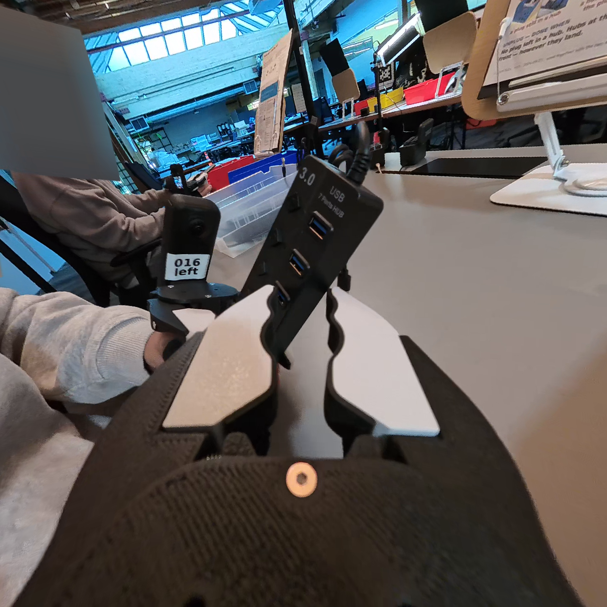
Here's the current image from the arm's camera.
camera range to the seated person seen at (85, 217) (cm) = 84.0
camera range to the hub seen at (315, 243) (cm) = 12.6
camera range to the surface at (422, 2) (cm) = 146.0
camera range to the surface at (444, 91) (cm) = 184.9
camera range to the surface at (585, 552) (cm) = 12.3
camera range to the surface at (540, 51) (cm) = 29.0
